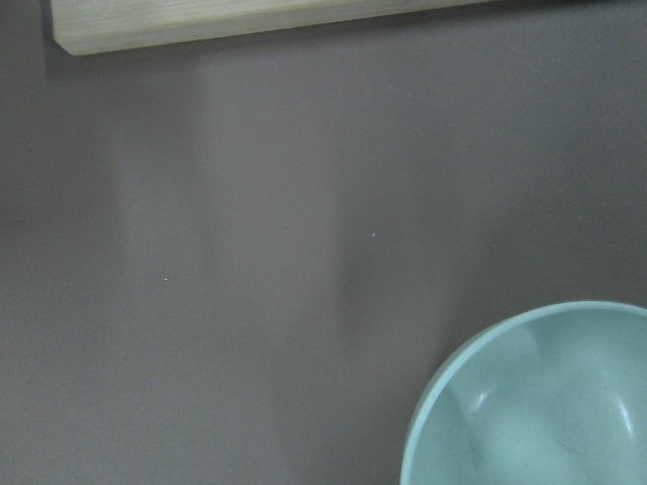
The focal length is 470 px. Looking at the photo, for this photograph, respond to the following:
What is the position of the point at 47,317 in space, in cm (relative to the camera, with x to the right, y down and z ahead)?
(-12.9, 3.4, 21.8)

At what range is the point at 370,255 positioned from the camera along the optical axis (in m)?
0.221

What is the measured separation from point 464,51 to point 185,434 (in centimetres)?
22.4

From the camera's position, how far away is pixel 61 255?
22.0cm

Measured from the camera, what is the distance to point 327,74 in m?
0.226

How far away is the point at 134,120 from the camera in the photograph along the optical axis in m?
0.224

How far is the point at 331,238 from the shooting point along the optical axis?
22.1 centimetres

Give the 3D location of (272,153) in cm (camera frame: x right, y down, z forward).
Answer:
(-2.4, -4.4, 22.4)

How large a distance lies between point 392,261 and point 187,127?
11.6cm

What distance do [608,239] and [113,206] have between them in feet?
0.768

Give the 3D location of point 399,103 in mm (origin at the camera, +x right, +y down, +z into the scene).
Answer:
(36, -68, 225)

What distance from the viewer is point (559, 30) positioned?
0.748 feet

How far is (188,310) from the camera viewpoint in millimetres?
219

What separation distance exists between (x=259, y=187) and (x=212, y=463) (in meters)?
0.129

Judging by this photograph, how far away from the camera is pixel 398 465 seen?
21.6 cm

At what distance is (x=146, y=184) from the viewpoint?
0.222m

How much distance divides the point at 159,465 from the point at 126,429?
0.022 meters

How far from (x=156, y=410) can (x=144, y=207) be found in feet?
0.310
